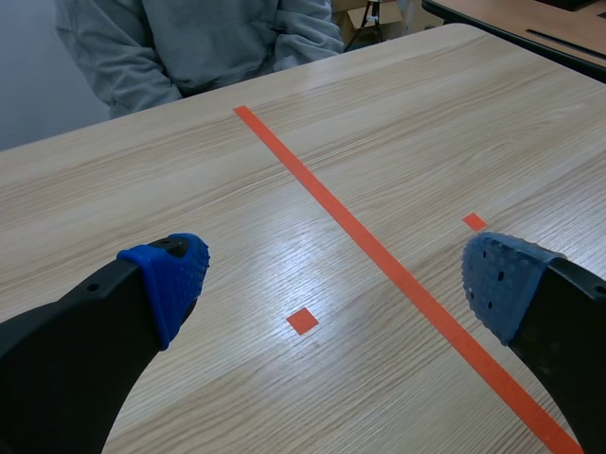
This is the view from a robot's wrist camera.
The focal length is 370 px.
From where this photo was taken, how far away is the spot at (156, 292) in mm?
92
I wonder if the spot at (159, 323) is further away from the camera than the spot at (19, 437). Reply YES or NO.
YES
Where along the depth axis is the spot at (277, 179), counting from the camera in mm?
430
